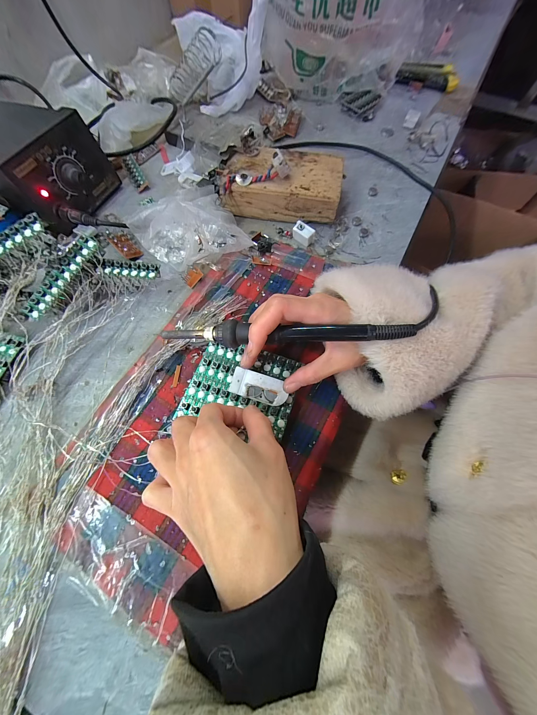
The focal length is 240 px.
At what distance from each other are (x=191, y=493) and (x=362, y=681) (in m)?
0.093

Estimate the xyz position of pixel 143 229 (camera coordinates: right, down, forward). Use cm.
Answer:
(-15.5, -15.8, 30.0)

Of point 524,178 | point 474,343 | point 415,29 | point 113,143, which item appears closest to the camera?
point 474,343

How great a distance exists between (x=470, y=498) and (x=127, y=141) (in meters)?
0.564

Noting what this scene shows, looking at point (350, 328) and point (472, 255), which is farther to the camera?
point (472, 255)

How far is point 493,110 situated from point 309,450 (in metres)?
1.571

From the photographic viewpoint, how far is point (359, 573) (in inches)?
4.12

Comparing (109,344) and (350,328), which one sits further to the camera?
(109,344)

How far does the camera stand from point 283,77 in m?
0.393

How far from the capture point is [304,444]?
0.215 meters

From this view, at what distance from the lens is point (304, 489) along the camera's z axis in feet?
0.677

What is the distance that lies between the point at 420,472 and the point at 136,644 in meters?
0.279

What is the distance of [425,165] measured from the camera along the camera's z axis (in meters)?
0.368

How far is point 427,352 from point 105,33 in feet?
2.430

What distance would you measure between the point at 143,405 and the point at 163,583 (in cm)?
13.8

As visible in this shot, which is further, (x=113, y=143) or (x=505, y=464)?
(x=113, y=143)

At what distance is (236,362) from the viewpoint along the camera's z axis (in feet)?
0.759

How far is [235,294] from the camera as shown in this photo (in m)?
0.271

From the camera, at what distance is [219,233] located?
0.264 meters

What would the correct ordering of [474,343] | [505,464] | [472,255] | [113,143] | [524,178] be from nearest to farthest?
[505,464] → [474,343] → [113,143] → [472,255] → [524,178]

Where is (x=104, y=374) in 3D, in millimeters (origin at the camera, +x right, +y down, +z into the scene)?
(-164, 17, 243)

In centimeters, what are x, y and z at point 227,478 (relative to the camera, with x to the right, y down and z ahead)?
(-2.0, 6.0, 12.1)

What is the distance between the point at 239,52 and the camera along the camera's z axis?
0.359 metres
